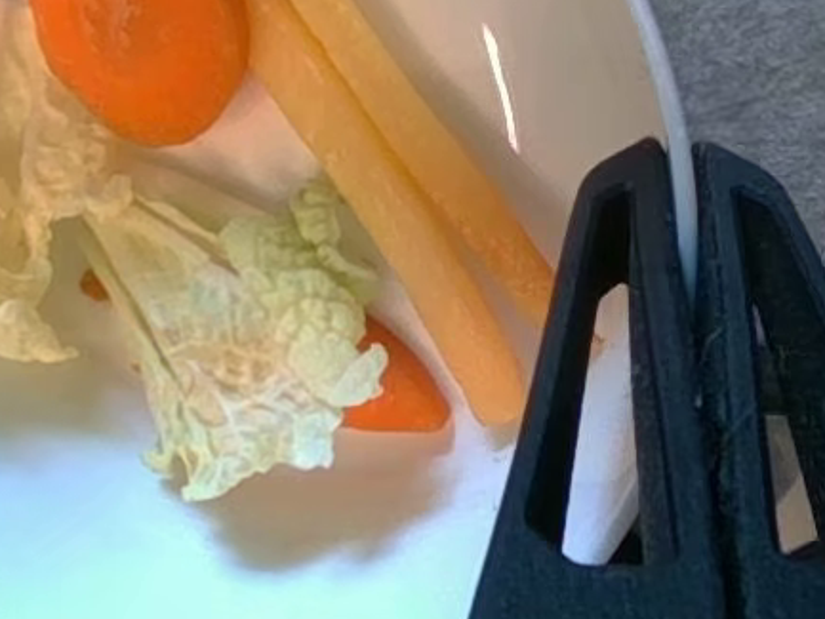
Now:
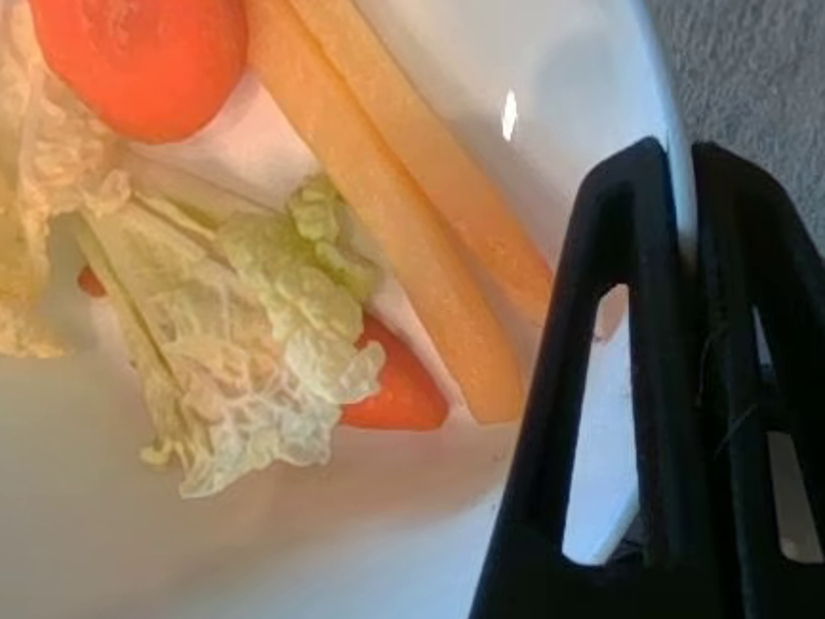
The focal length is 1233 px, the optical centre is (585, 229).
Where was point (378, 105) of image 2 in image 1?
moved
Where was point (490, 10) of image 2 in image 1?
moved
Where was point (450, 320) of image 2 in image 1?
moved
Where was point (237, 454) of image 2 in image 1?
moved
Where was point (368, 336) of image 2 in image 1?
moved
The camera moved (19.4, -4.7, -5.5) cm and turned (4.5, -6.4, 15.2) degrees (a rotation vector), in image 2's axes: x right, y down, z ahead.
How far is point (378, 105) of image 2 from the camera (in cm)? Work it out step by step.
Match in image 1: it moved, so can't triangulate
Depth by eye ≈ 15.1 cm
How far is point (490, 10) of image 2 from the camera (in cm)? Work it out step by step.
Match in image 1: it moved, so can't triangulate
Depth by eye ≈ 14.6 cm
